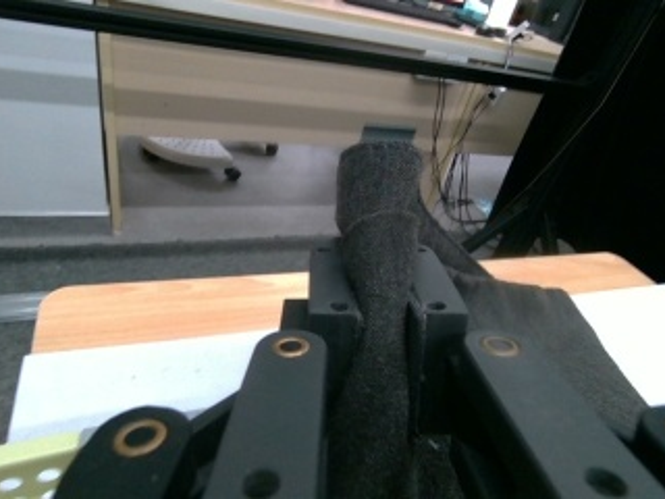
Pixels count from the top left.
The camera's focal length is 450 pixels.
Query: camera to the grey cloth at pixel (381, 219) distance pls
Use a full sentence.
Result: Looking through the camera, the grey cloth at pixel (381, 219) is about 3.7 in away.
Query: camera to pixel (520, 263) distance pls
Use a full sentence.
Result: Looking through the camera, pixel (520, 263) is about 25.1 in away.
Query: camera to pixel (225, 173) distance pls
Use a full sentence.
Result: Looking through the camera, pixel (225, 173) is about 71.9 in away.
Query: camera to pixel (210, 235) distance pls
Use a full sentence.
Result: Looking through the camera, pixel (210, 235) is about 59.2 in away.
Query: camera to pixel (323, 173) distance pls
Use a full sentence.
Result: Looking through the camera, pixel (323, 173) is about 81.9 in away.
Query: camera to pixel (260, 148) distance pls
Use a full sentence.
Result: Looking through the camera, pixel (260, 148) is about 83.6 in away.
